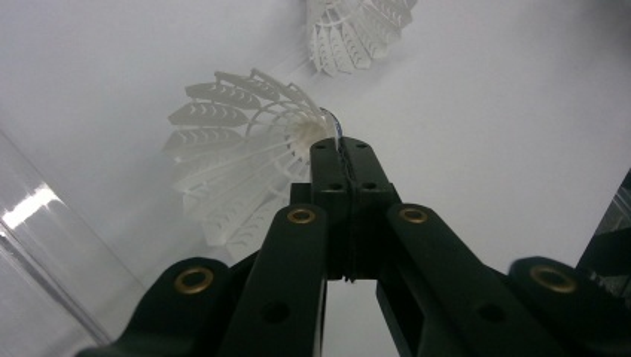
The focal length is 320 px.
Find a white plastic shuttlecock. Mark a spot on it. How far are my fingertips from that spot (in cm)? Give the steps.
Where the fingertips would meet: at (329, 164), depth: about 10.8 cm
White plastic shuttlecock: at (250, 124), depth: about 14.7 cm
Forward = object depth - fingertip depth = 14.7 - 10.8 = 3.9 cm
Right of the fingertips: about -3.4 cm
Down from the fingertips: about -2.0 cm
Distance = sqrt(forward^2 + right^2 + down^2) = sqrt(3.9^2 + (-3.4)^2 + (-2.0)^2) = 5.5 cm
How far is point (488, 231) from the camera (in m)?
0.208
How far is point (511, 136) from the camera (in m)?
0.230
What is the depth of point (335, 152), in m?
0.116
